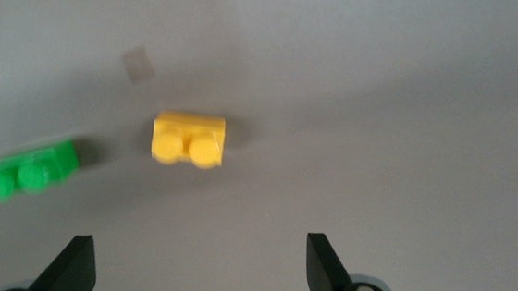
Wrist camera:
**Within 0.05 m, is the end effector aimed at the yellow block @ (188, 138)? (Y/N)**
Y.

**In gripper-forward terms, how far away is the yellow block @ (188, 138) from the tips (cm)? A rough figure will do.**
15 cm.

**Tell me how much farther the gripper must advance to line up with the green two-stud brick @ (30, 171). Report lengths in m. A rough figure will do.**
0.14 m.

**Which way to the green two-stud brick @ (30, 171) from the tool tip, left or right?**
Left.

